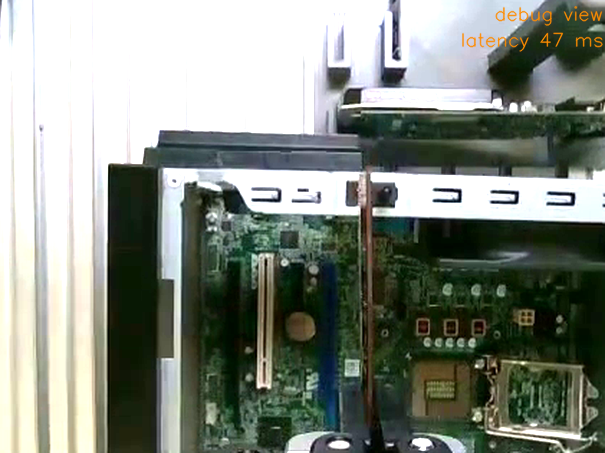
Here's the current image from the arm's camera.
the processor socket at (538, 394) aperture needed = 6 centimetres
